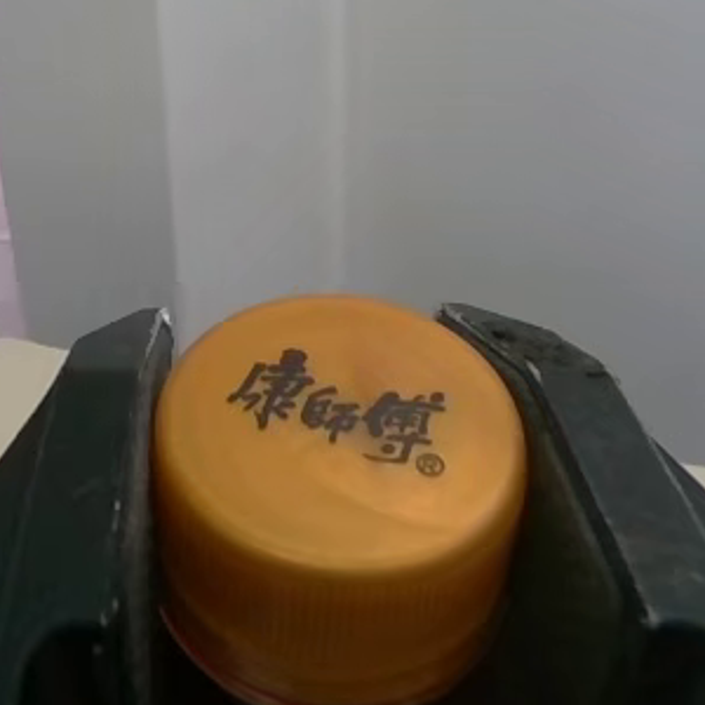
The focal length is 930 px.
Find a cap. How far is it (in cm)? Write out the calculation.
Location: (341, 447)
Edge pixels: (156, 509), (518, 509)
Size in pixels = 518 - 156 = 362 px
True size ≈ 2.6 cm
Depth = focal length * true size / size in pixels = 930 * 2.6 / 362 = 6.7 cm
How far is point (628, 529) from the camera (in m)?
0.060
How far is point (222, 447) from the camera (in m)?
0.070
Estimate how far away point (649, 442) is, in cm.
6.8
